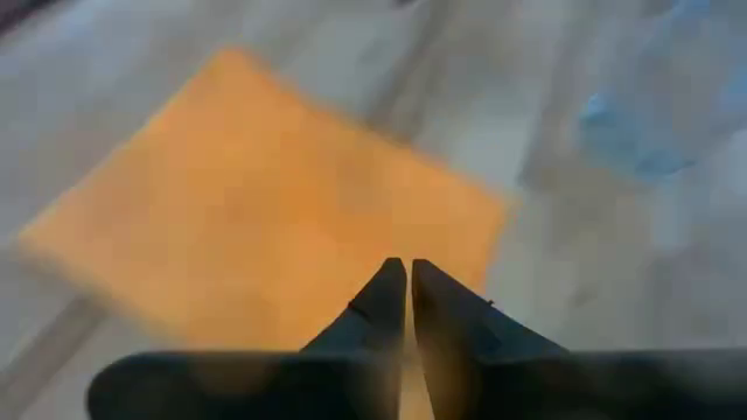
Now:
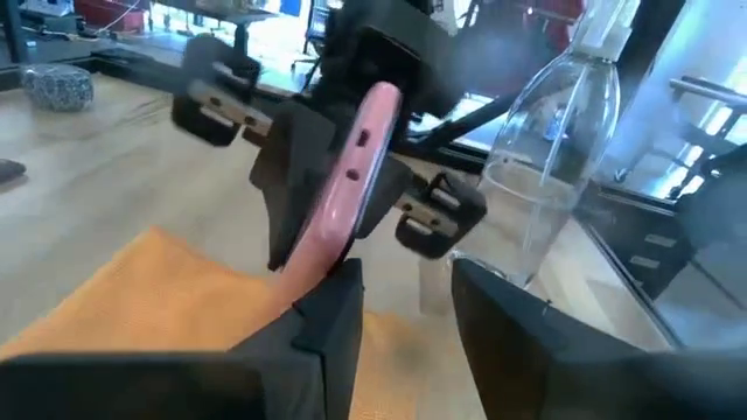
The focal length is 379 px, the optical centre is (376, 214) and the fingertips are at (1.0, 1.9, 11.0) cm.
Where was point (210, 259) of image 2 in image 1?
[290, 90]
